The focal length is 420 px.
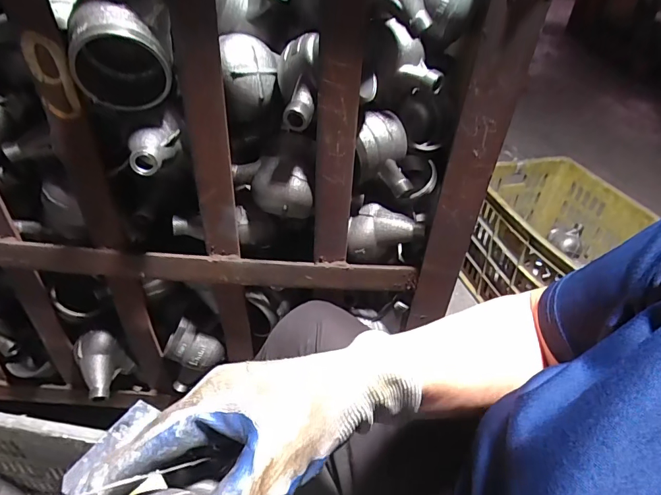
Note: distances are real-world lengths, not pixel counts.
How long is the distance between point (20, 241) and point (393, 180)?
45.0cm

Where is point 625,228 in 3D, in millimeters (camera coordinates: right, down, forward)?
(768, -49, 1037)

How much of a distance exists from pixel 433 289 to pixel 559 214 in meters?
0.893

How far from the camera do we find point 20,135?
19.13 inches

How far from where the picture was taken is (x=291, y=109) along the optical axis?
0.393 m

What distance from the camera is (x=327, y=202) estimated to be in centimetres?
47.3

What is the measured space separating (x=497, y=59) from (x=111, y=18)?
1.065 ft

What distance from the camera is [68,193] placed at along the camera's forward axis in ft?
1.611

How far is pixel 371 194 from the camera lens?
1.669ft

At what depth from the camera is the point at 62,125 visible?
441 millimetres

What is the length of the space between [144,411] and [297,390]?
1.382 ft

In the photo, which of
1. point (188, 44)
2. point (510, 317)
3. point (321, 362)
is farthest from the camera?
point (188, 44)

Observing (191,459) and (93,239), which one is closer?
(191,459)

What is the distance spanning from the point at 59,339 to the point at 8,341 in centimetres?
9.0

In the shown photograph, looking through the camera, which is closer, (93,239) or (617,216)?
(93,239)

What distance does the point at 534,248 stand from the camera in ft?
2.850

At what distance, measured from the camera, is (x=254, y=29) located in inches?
17.62

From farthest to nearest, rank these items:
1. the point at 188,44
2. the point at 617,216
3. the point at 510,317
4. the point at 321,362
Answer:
the point at 617,216
the point at 188,44
the point at 510,317
the point at 321,362

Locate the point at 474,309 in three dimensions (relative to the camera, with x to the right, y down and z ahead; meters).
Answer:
(0.122, 0.052, 0.345)

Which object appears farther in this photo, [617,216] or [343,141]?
[617,216]

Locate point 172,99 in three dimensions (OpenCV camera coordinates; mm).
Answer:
(-152, -144, 417)

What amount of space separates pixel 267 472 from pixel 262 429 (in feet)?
0.063

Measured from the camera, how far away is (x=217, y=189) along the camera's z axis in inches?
18.30
